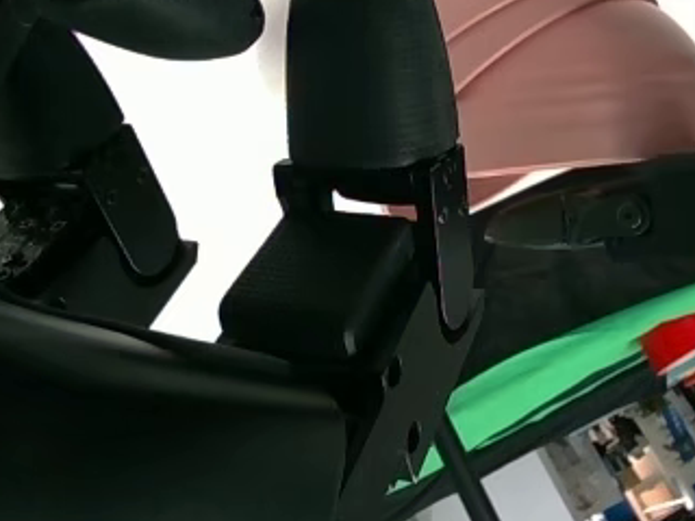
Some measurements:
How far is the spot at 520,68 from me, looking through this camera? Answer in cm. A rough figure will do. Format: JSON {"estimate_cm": 28}
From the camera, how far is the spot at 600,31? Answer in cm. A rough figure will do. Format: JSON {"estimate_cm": 27}
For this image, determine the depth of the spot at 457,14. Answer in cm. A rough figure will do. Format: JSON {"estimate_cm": 29}
